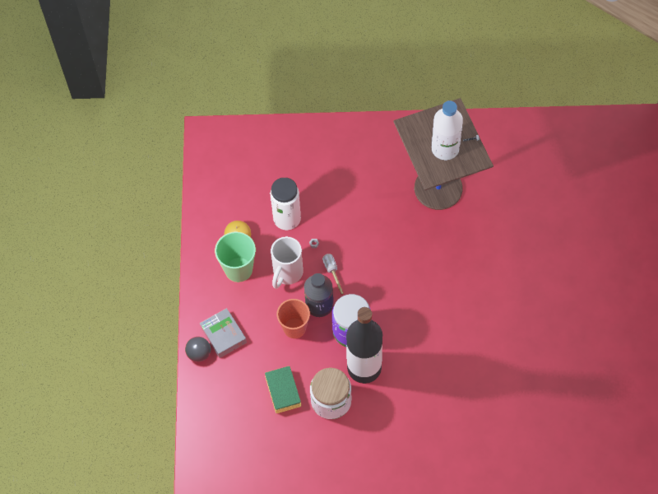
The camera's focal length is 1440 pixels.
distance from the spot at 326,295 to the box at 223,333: 0.8ft
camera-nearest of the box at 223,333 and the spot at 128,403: The box at 223,333
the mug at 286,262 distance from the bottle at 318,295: 0.6ft
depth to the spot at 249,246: 10.6ft
